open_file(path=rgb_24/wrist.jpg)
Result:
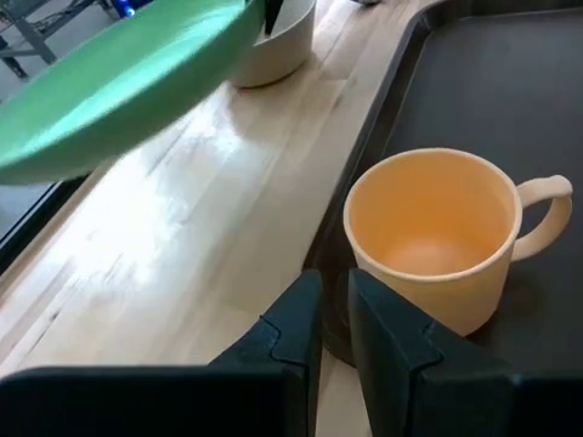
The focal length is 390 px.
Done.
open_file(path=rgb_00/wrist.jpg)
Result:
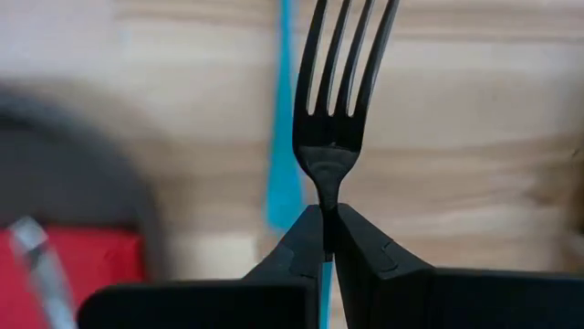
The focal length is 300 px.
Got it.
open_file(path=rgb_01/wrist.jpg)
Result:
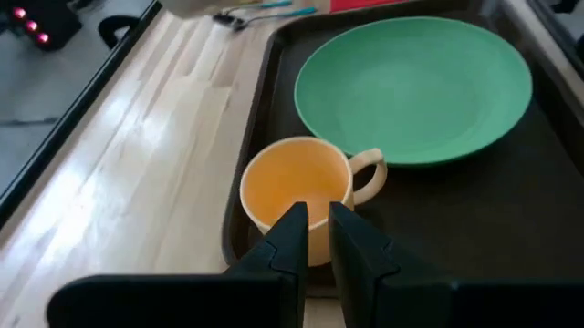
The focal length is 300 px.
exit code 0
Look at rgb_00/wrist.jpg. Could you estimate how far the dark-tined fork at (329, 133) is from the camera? 4.1in
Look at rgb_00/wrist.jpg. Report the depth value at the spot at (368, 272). 2.4in
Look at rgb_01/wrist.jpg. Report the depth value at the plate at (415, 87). 15.2in
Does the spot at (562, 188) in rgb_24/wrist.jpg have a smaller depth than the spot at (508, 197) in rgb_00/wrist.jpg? no
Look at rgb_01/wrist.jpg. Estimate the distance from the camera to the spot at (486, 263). 9.8in
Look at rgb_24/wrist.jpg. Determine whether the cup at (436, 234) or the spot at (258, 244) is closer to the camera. the cup at (436, 234)
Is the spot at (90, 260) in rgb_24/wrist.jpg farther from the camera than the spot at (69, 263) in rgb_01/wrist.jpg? yes
